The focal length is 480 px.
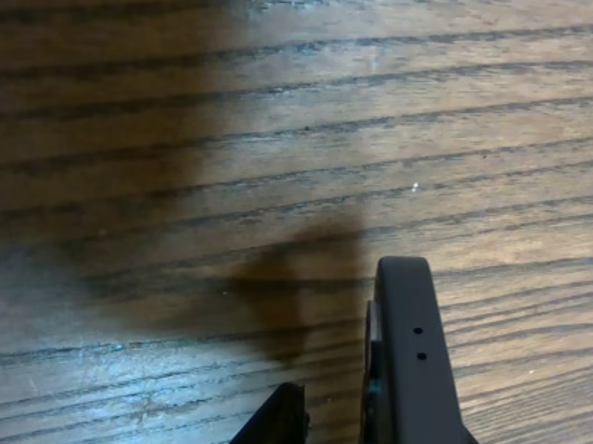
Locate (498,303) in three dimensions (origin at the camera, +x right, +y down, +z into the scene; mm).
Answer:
(51, 21, 116)

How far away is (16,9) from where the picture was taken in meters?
0.070

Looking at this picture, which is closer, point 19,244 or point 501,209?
point 19,244

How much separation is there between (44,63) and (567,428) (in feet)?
0.572

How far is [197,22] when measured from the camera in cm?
7.5

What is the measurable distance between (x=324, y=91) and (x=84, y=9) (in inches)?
1.45

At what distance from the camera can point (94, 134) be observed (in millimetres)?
78

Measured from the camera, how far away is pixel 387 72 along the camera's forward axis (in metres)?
0.085

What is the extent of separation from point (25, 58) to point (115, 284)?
1.50 inches

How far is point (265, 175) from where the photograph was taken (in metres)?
0.088

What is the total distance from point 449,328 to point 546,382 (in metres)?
0.049

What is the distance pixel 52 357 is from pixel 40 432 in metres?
0.018

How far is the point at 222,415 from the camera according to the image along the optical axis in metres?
0.107

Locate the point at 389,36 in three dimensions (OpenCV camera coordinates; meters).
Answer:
(0.016, -0.032, 0.083)

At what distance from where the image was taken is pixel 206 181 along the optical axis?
8.5 cm

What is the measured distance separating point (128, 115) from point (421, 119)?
51 mm

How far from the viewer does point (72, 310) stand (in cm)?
8.9

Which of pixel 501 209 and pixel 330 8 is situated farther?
pixel 501 209

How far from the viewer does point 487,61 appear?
0.089 metres

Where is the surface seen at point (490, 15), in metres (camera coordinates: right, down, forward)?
(0.036, -0.038, 0.085)
